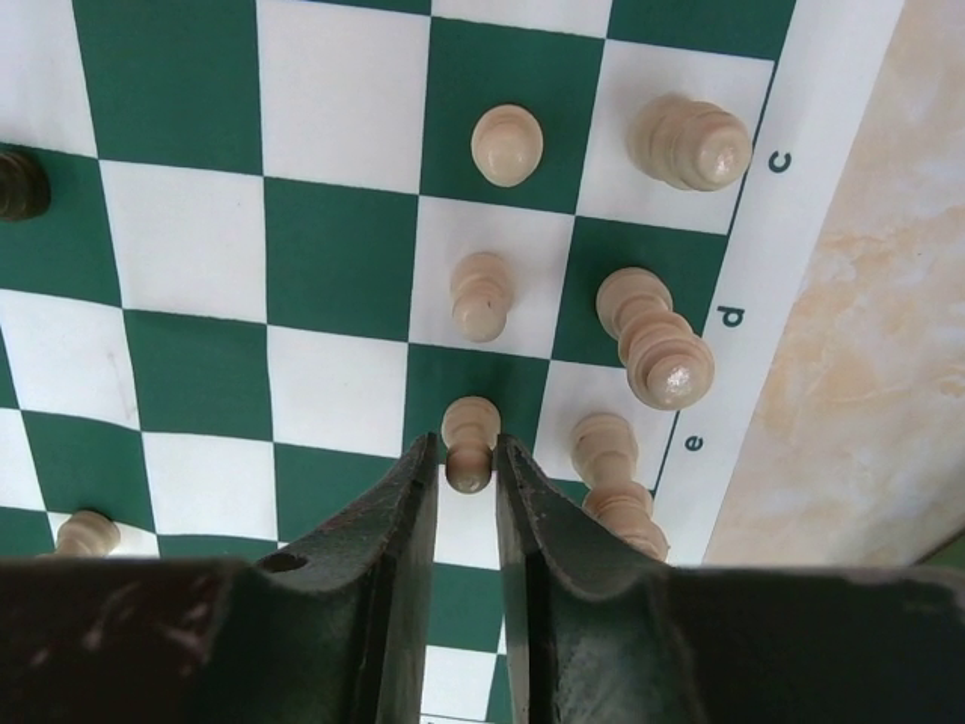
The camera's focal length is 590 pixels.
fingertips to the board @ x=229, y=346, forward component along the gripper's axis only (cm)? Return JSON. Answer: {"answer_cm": 2.4}
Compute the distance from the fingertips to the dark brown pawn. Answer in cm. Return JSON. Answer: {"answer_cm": 12.0}
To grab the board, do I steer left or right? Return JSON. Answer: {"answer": "left"}
